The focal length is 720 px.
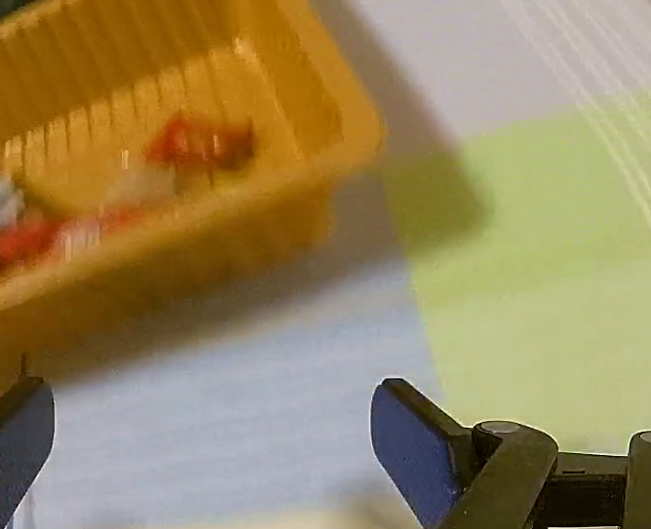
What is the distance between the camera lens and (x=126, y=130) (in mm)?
388

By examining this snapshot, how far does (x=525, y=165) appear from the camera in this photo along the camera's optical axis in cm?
30.9

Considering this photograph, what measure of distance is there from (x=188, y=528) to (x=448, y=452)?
173mm

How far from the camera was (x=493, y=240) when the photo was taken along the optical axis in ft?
0.951

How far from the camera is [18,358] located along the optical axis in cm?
31.1

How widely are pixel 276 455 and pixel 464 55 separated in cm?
22.0

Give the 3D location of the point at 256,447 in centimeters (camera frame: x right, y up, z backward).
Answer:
(-2.4, -6.7, -26.1)

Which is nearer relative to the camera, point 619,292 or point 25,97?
point 619,292

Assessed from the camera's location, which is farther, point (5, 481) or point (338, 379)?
point (338, 379)

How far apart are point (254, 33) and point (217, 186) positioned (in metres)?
0.110

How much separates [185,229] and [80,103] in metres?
0.205

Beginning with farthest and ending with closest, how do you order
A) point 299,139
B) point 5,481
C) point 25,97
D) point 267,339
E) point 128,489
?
point 25,97 → point 299,139 → point 267,339 → point 128,489 → point 5,481

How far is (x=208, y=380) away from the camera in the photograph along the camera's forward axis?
283 millimetres

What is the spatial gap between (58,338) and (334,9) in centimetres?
24.3

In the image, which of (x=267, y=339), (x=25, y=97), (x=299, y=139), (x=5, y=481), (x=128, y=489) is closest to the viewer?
(x=5, y=481)

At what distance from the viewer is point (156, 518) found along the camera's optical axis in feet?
0.827

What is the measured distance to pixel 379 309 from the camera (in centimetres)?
28.4

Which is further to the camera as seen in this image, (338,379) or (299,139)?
(299,139)

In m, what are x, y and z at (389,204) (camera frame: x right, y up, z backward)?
(0.028, 0.026, -0.313)

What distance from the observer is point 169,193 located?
1.103 feet

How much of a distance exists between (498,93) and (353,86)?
0.346 ft

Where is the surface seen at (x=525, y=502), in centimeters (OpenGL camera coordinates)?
(2.4, -2.7, -7.9)

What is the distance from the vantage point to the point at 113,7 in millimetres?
379
